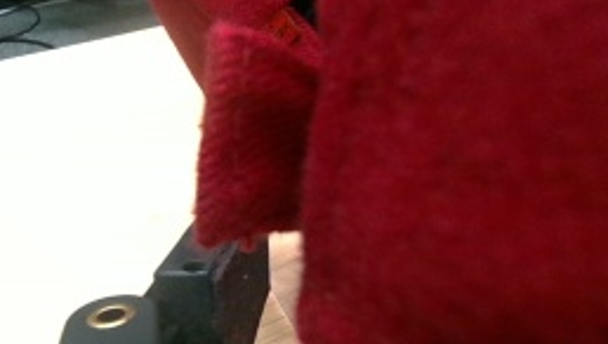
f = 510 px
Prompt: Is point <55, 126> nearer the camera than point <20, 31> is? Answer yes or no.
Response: yes

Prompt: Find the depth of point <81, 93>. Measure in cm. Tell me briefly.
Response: From the viewpoint of this photo, point <81, 93> is 33.3 centimeters away.

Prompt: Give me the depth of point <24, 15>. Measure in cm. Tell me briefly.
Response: Point <24, 15> has a depth from the camera of 160.2 centimeters.

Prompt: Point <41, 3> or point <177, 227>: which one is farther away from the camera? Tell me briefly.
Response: Between point <41, 3> and point <177, 227>, the more distant from the lens is point <41, 3>.

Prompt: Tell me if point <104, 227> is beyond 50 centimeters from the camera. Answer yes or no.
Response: no

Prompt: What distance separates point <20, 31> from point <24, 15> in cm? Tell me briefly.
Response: Taking depth into account, point <20, 31> and point <24, 15> are 9.0 centimeters apart.

